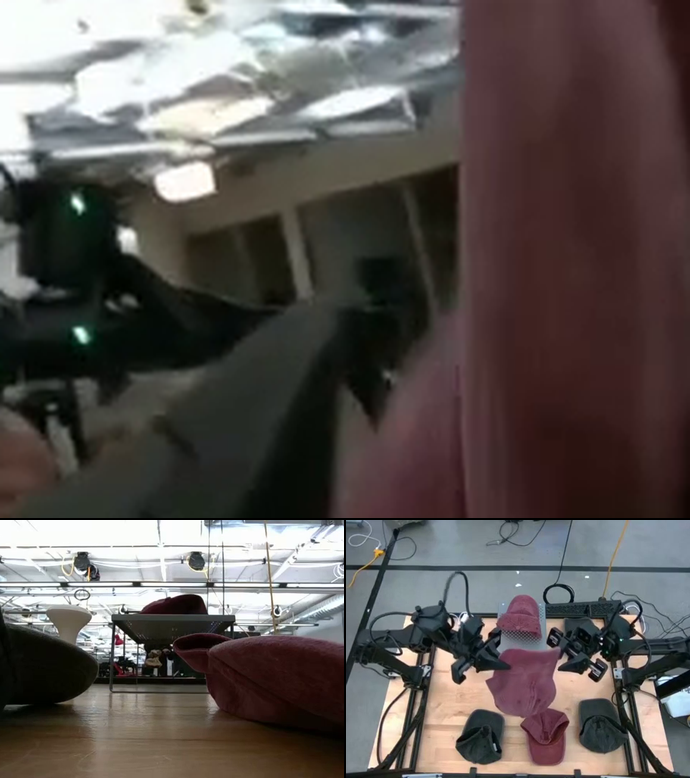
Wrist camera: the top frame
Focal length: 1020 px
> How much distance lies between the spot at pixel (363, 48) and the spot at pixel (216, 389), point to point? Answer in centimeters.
approximately 535.0 cm
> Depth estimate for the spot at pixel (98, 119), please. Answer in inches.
approximately 201.5 in
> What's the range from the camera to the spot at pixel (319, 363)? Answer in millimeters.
approximately 87 mm
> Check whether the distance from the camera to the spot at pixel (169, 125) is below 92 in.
no
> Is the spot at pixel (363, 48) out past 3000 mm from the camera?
yes
